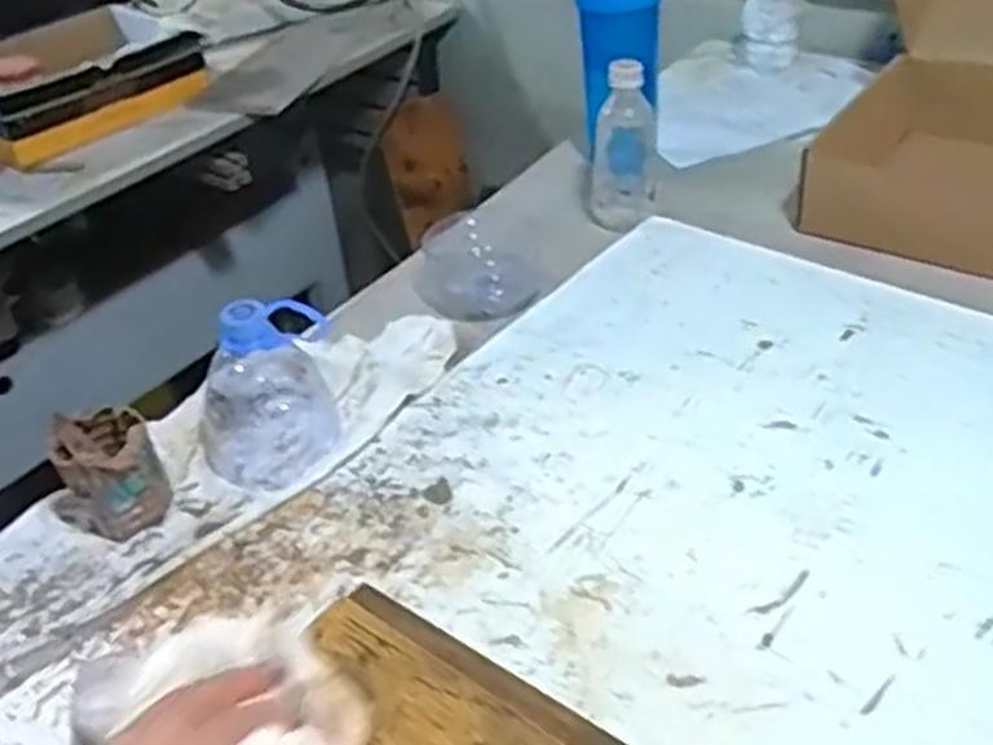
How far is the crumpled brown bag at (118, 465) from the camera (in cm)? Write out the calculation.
Opposite edges: (78, 416), (128, 538)
Real size ≈ 9.3 cm
Size in the image = √((128 − 78)² + (538 − 416)²) = 132 px
Focal length ≈ 1020 px
Distance = focal length × real size / size in the image = 1020 × 9.3 / 132 = 71.9 cm
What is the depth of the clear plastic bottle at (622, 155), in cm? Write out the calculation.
Opposite edges: (633, 59), (618, 231)
Real size ≈ 16.5 cm
Size in the image = √((633 − 618)² + (231 − 59)²) = 173 px
Distance = focal length × real size / size in the image = 1020 × 16.5 / 173 = 97.3 cm
